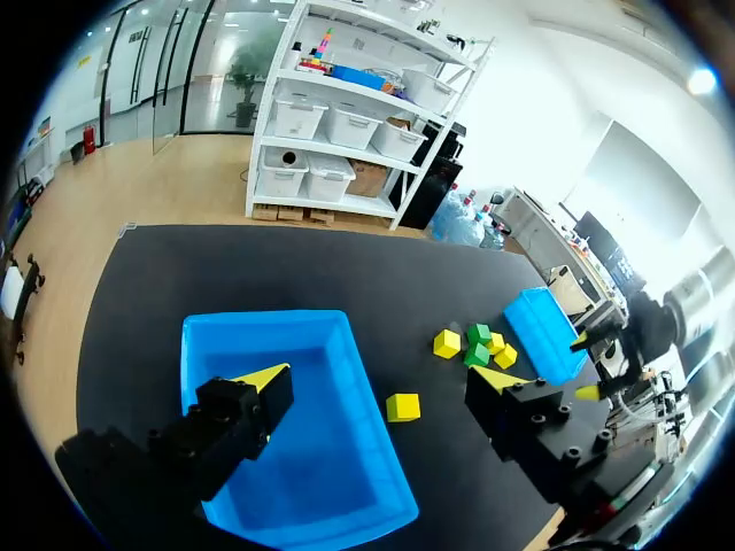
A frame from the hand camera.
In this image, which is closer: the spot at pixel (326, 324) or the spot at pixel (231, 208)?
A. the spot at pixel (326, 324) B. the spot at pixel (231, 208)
A.
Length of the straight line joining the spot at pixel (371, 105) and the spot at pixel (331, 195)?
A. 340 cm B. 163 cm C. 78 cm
C.
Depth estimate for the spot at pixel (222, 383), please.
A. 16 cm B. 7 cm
B.
